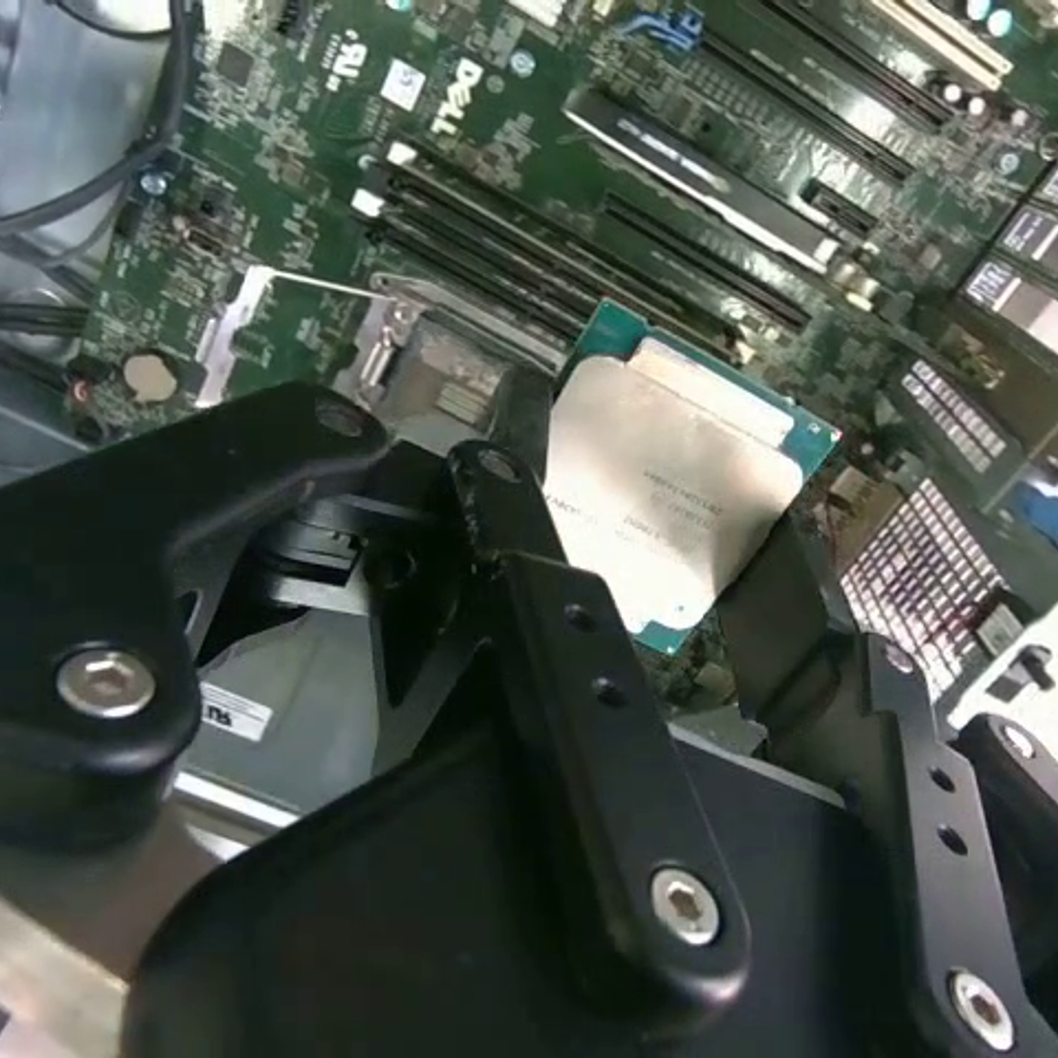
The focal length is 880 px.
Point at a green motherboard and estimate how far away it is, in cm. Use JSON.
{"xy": [433, 142], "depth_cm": 31.1}
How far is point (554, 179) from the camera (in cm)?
31.7
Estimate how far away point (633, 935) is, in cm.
5.8
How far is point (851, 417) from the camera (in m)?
0.361
